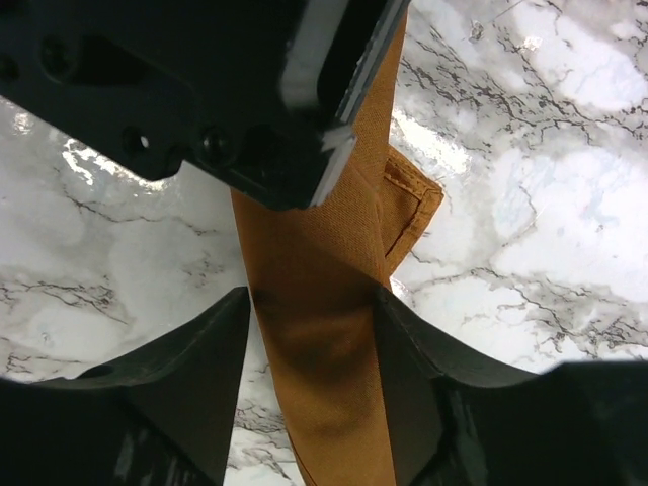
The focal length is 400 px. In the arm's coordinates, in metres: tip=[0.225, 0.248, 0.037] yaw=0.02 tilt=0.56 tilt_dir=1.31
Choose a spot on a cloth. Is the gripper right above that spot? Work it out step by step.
Cloth: pixel (316, 262)
Spot straight below the gripper: (310, 297)
Offset right in the picture: about 0.002 m
Offset up in the picture: about 0.016 m
Picture right, in the arm's axes = (cos(yaw), sin(yaw)) = (cos(0.02), sin(0.02)) = (1.000, 0.020)
Picture up, in the arm's axes = (-sin(yaw), cos(yaw)) = (-0.020, 1.000)
Move = offset right * picture right + offset up * picture up = 0.002 * (1.000, 0.020) + 0.016 * (-0.020, 1.000) = (0.002, 0.016) m
Goal = tip + move = (0.225, 0.248) + (0.002, 0.016) = (0.227, 0.264) m
Distance to move = sqrt(0.002^2 + 0.016^2) = 0.016 m
Lined up (within 0.02 m)? 0.016 < 0.02, so yes
